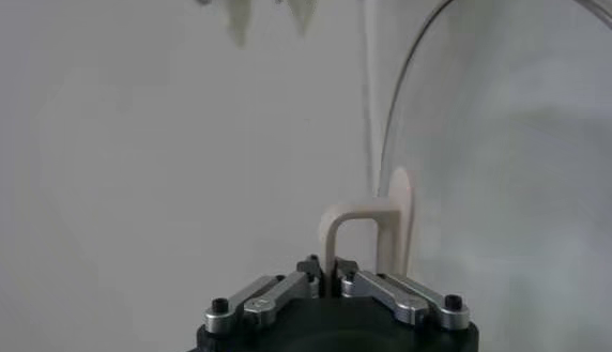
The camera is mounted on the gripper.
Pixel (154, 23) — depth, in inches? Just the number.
22.2

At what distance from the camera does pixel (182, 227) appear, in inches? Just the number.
23.3

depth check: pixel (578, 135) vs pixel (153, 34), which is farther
pixel (153, 34)

